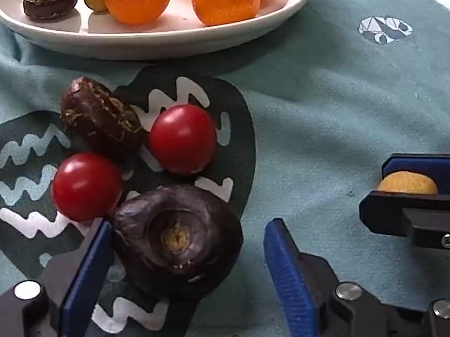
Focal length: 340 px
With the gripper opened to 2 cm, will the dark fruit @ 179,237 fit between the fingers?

Nope.

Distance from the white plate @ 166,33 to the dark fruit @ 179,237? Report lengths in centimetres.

10.0 cm.

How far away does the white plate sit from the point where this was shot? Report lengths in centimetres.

16.7 cm.

